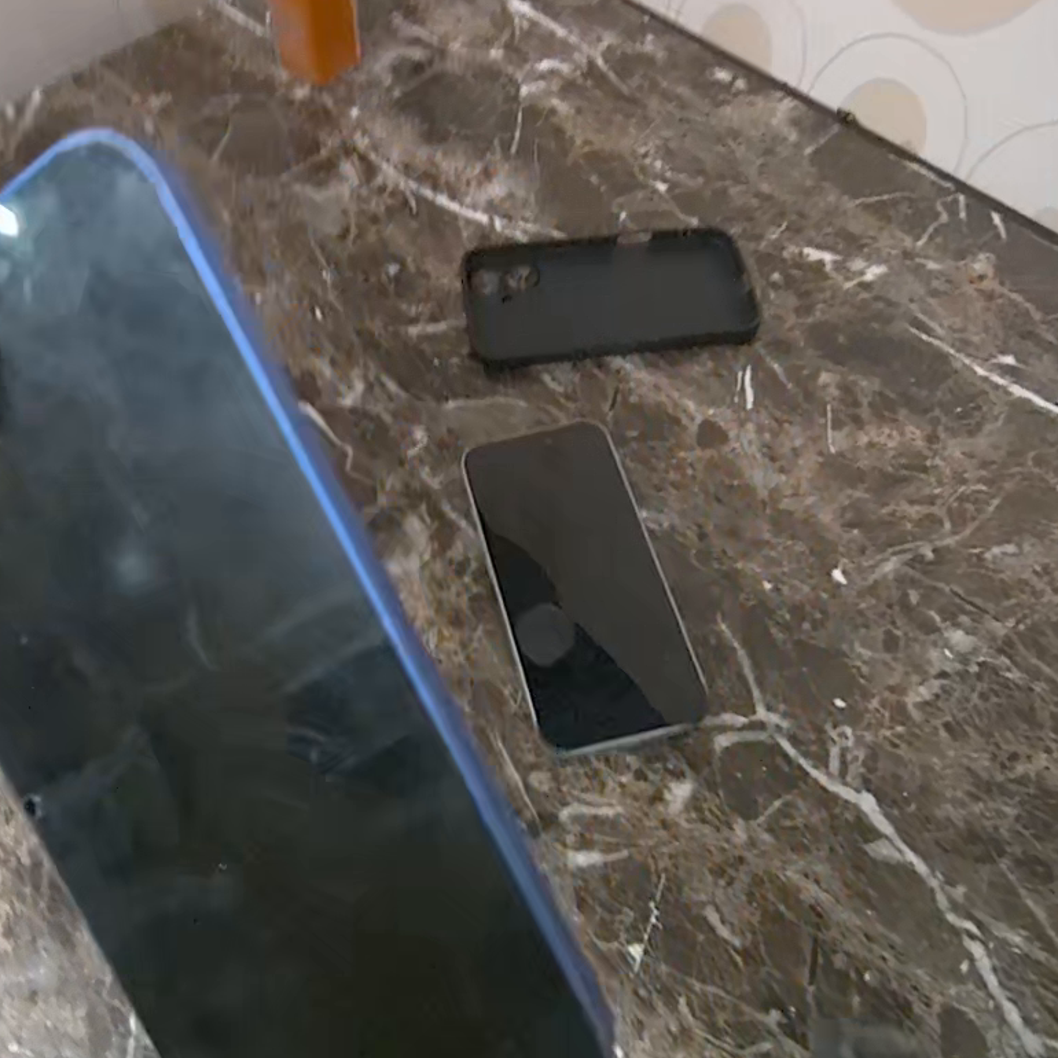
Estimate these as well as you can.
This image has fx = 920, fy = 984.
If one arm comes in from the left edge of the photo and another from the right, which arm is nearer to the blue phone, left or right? Left
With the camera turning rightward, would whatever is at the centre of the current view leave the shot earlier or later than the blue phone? Later
